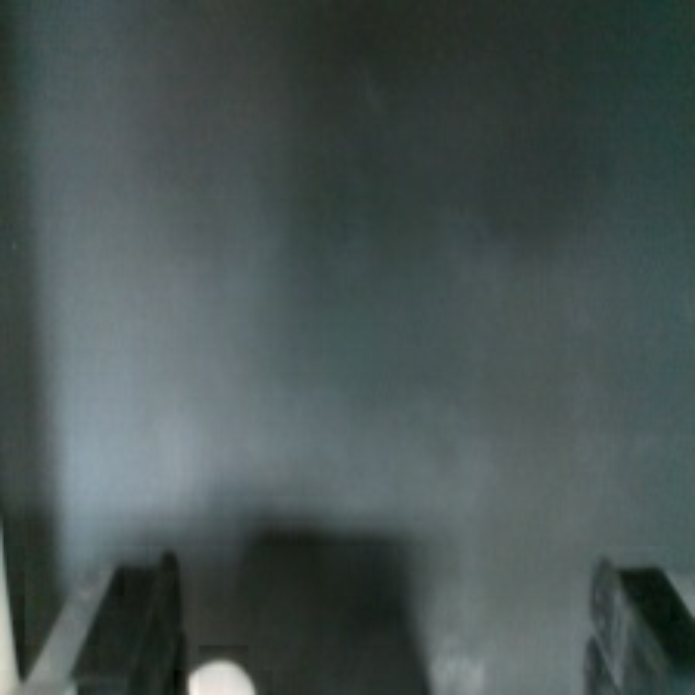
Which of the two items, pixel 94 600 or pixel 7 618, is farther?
pixel 7 618

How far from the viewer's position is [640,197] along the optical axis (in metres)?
0.114

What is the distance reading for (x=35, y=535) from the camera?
12.7 centimetres

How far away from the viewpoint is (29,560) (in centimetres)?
12.9

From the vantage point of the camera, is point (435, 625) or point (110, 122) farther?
point (435, 625)

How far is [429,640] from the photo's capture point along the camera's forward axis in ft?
0.442

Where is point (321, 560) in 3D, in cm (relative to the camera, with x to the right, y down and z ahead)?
(-0.8, 3.3, 13.0)

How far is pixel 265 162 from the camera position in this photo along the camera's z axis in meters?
0.112

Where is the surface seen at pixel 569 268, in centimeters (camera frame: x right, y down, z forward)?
(5.2, -1.0, 11.7)

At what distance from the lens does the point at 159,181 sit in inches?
4.42

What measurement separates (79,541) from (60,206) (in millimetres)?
49

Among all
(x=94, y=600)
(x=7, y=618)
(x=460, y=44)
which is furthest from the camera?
(x=7, y=618)

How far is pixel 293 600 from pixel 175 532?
3.2 cm

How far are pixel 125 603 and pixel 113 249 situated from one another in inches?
2.32

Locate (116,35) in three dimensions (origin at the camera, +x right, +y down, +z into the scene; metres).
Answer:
(-0.051, -0.037, 0.107)

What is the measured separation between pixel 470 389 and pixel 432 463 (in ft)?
0.047

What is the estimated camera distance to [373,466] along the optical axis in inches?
4.94

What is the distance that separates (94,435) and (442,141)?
9.4 centimetres

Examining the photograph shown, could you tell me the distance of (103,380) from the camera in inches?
4.74

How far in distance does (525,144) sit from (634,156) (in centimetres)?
2.5

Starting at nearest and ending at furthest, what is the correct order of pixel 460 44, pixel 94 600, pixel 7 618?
pixel 94 600 < pixel 460 44 < pixel 7 618

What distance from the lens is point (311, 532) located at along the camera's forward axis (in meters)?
0.129
